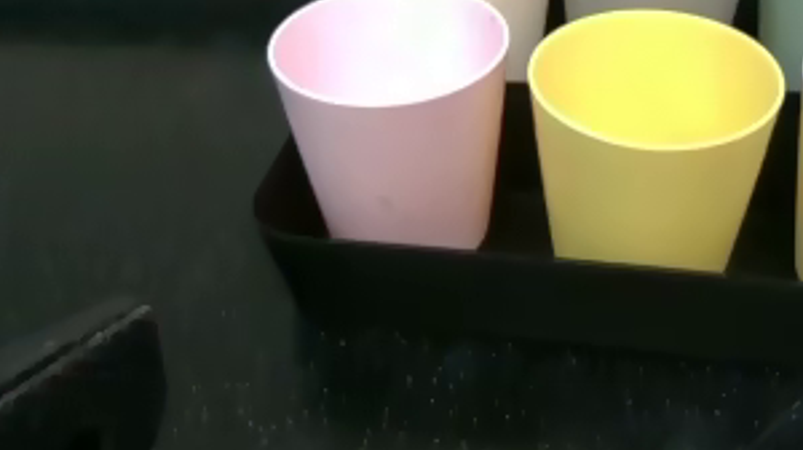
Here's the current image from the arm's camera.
Q: width of the yellow cup at x=659, y=87?
A: 7.1 centimetres
Q: Check which of the black tray and the pink cup at x=392, y=49 is farther from the camera.
A: the pink cup
